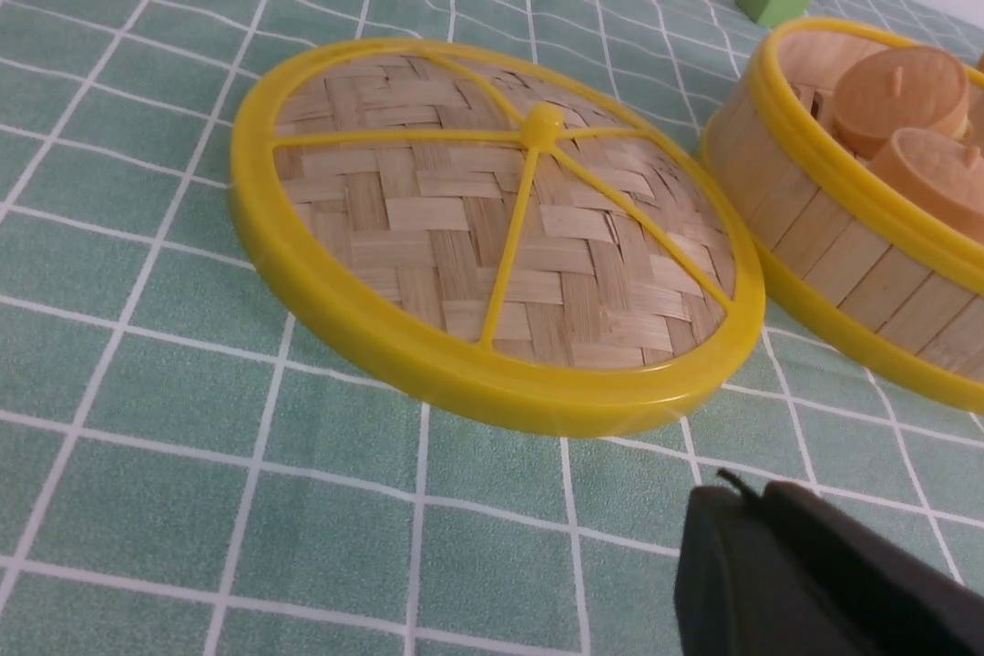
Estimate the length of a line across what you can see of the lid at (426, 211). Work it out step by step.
Real size ≈ 20.9 cm
Endpoints: (233, 134), (755, 343)
Apparent size = √((755 - 233)² + (343 - 134)²) = 562 px
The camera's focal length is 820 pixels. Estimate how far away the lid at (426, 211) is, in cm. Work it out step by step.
Distance from the camera = focal length × real size / apparent size = 820 × 20.9 / 562 = 30.5 cm
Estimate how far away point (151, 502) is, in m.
0.212
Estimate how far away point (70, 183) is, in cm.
28.1
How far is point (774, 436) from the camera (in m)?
0.301
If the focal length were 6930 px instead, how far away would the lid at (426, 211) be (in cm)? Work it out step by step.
Distance from the camera = focal length × real size / apparent size = 6930 × 20.9 / 562 = 257.7 cm
